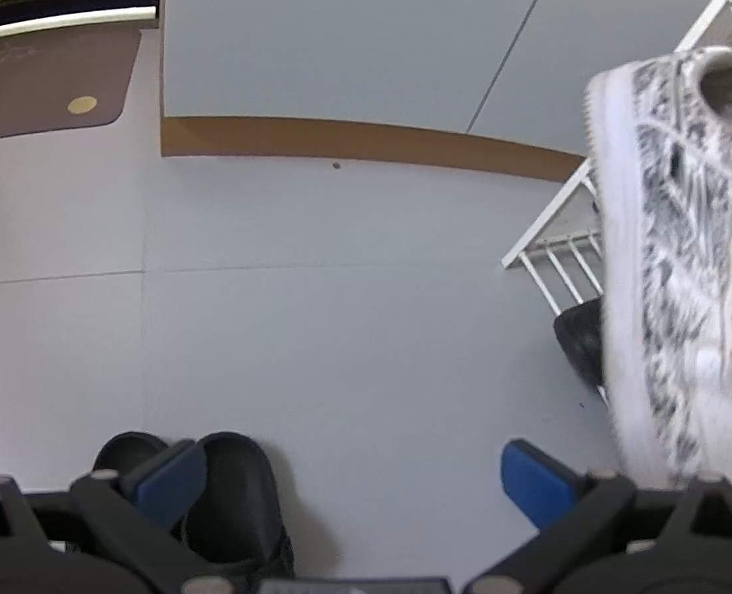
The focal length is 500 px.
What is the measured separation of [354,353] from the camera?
621 millimetres

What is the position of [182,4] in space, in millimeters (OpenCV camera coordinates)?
(-223, -369, 500)

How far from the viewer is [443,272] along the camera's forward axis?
2.421ft

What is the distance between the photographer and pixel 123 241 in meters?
0.62

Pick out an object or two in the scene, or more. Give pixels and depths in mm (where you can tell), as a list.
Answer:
- brown doormat [5,94]: 718 mm
- shoe rack [563,233]

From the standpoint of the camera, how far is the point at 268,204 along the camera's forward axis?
718 millimetres

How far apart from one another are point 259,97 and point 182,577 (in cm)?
69.5

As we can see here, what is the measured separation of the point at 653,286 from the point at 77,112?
0.90m

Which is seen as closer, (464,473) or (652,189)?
(652,189)

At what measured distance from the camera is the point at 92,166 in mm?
675

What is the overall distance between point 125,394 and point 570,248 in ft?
2.48

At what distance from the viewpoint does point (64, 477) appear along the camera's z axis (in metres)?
0.44

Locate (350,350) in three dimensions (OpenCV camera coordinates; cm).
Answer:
(-2.0, 6.8, 62.2)

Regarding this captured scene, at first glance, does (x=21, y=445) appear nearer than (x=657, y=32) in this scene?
Yes

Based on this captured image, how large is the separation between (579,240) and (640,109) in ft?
2.15

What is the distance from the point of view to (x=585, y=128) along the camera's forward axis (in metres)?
0.83

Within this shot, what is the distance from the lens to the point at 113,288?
57.7cm

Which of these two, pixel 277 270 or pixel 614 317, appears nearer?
pixel 614 317
